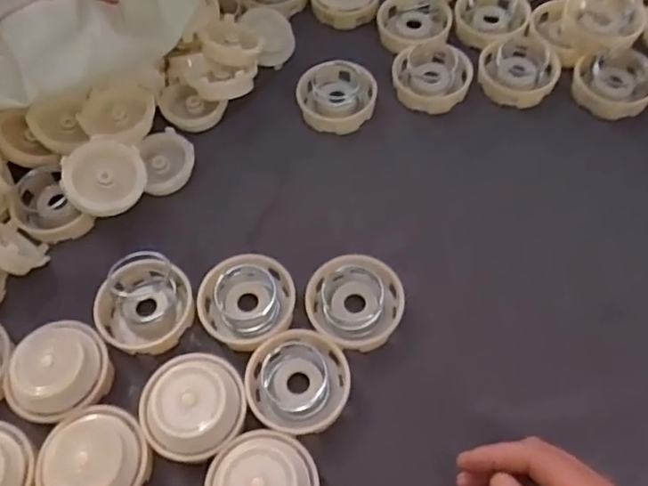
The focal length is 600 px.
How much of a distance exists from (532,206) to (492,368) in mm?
125

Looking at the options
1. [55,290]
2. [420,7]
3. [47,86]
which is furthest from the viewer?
[420,7]

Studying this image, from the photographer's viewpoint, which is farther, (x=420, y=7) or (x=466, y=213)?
(x=420, y=7)

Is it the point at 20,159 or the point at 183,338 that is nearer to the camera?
the point at 183,338

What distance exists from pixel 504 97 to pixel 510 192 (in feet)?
0.284

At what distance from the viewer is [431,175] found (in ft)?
1.555

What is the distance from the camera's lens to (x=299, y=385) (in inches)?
14.85

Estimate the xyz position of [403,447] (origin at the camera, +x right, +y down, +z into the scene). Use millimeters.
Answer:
(47, 120, 355)

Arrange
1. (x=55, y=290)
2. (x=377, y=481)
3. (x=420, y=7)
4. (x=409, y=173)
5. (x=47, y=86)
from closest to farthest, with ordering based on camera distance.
(x=377, y=481)
(x=47, y=86)
(x=55, y=290)
(x=409, y=173)
(x=420, y=7)

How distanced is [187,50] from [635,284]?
1.361ft

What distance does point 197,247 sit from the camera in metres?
0.441

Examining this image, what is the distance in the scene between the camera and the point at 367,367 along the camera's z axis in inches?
15.36

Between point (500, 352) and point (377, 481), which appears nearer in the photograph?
point (377, 481)

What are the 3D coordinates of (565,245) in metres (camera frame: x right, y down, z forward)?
(0.169, 0.002, 0.421)

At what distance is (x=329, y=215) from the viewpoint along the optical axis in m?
0.458

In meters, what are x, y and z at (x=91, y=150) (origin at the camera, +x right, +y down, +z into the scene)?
(-0.163, -0.064, 0.421)

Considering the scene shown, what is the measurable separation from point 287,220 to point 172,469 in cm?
19.2

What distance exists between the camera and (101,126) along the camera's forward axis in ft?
1.486

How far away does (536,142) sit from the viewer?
47.6 cm

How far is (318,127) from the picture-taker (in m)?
0.488

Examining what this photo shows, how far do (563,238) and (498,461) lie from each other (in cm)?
18.1

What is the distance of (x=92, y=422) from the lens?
34.9 cm

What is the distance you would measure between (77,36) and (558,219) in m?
0.354
